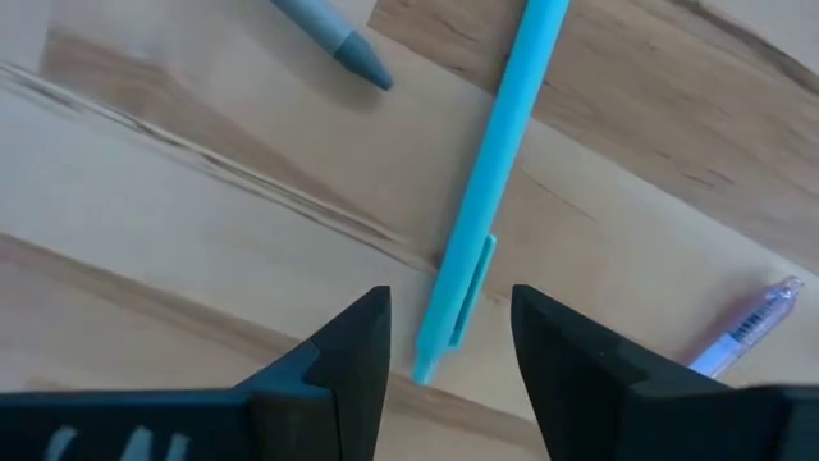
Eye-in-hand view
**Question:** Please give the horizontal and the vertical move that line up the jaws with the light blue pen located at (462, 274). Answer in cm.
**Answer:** Right 0.2 cm / up 0.3 cm.

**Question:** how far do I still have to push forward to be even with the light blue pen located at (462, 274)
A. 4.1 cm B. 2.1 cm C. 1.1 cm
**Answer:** C.

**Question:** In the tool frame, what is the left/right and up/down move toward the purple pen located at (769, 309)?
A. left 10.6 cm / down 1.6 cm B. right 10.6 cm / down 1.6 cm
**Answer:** B.

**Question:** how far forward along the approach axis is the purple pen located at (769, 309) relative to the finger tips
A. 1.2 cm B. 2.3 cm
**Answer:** B.

